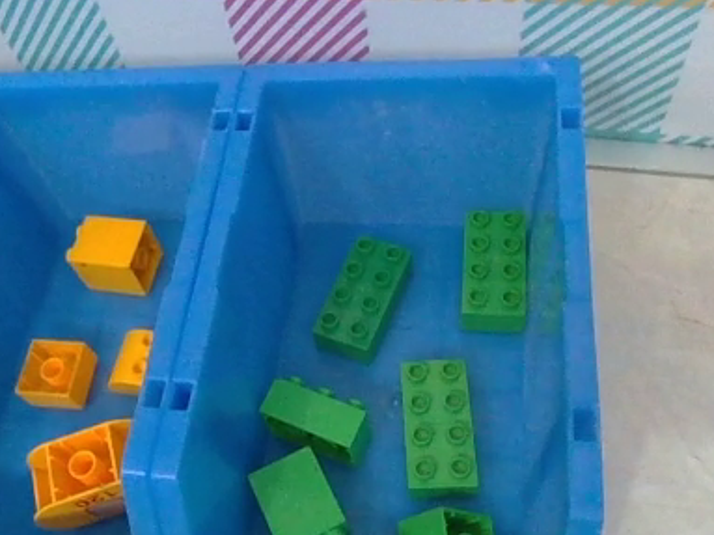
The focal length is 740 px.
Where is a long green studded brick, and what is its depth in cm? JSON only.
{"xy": [491, 304], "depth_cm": 36.8}
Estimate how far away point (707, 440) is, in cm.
34.2
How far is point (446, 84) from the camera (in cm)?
32.9
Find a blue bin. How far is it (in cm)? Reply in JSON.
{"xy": [386, 151], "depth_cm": 37.1}
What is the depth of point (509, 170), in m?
0.368
